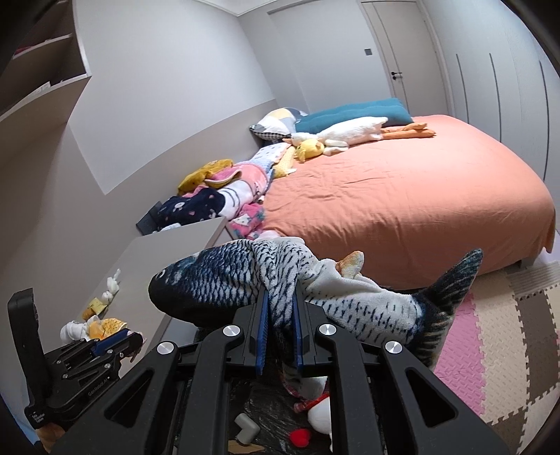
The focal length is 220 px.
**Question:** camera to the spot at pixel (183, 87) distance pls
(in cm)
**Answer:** 100.8 centimetres

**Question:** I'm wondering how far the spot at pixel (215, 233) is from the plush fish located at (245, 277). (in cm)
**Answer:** 39.5 centimetres

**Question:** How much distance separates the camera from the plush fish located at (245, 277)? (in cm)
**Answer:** 12.4 centimetres

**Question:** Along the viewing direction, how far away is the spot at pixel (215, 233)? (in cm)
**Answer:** 49.5 centimetres

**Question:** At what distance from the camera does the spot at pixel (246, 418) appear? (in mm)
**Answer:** 355 millimetres

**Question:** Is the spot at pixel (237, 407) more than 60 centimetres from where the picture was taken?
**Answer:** No

